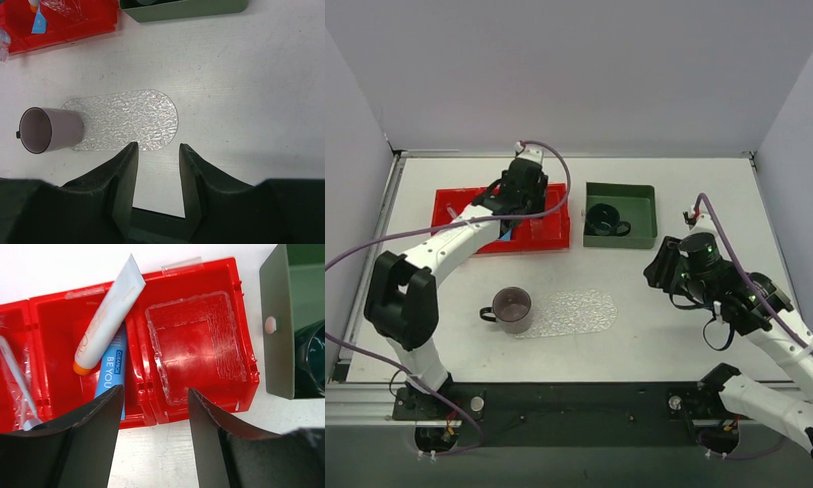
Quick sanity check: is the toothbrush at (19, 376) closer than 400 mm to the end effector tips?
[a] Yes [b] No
a
